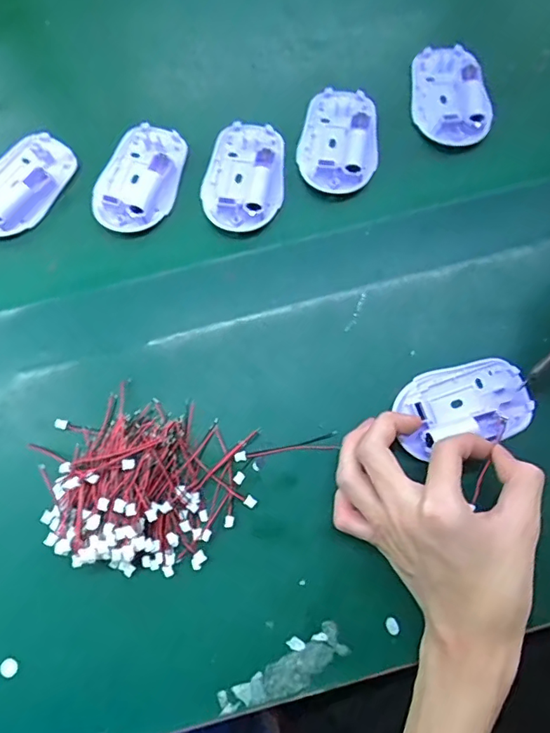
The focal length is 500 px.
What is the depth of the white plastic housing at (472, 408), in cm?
34.5
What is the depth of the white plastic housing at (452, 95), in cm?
40.4
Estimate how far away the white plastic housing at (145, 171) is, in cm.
39.7
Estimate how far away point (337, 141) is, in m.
0.393
